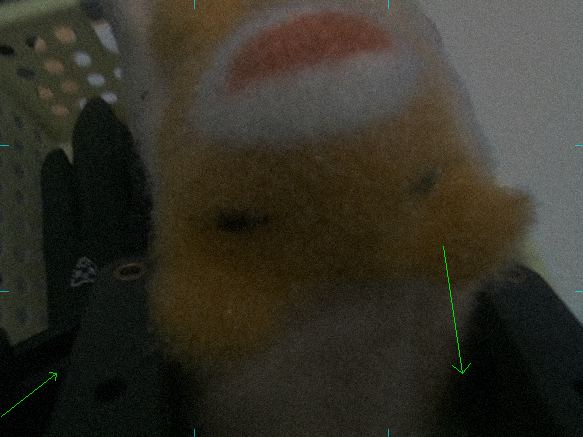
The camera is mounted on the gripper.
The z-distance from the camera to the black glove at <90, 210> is 18.8 cm.
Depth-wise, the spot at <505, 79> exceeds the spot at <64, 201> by 5.7 cm.
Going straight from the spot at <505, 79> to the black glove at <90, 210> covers 25.0 cm.
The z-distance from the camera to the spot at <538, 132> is 23.6 cm.
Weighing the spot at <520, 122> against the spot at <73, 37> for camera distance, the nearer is the spot at <73, 37>.
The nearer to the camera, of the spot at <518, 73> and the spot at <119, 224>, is the spot at <119, 224>.
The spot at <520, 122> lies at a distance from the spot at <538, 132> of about 1.1 cm.
